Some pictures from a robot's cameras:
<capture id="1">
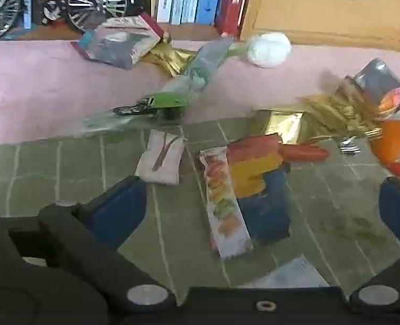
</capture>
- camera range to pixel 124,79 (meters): 0.323
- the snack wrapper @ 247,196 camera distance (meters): 0.222
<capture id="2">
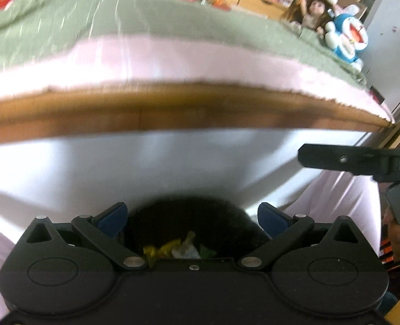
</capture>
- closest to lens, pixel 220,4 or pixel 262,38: pixel 262,38
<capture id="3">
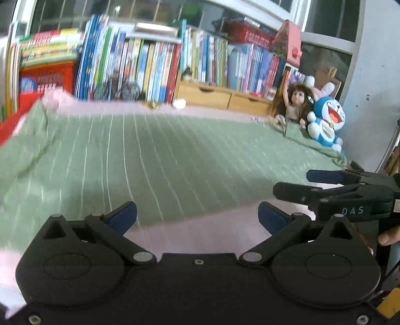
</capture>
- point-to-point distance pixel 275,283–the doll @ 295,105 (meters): 0.853
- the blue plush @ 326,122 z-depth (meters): 0.637
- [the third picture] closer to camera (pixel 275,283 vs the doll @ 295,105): pixel 275,283
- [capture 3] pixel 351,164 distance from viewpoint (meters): 0.562
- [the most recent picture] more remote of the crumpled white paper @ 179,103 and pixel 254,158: crumpled white paper @ 179,103
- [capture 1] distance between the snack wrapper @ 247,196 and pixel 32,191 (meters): 0.127
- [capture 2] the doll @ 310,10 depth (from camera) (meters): 0.534
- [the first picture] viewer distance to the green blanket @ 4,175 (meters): 0.228
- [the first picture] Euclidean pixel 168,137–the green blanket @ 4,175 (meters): 0.112
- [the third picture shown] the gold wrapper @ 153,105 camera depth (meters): 0.569
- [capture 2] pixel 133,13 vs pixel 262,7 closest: pixel 133,13
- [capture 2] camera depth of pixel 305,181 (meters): 0.638
